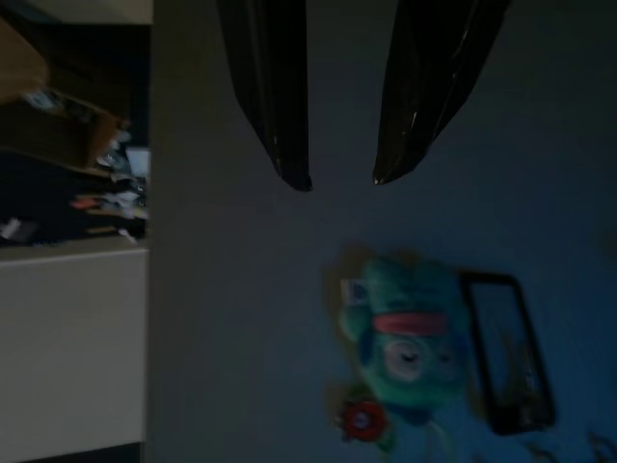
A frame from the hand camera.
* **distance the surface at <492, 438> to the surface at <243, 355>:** 7.1 inches
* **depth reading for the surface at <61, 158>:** 39.9 inches
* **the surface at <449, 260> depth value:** 11.9 inches
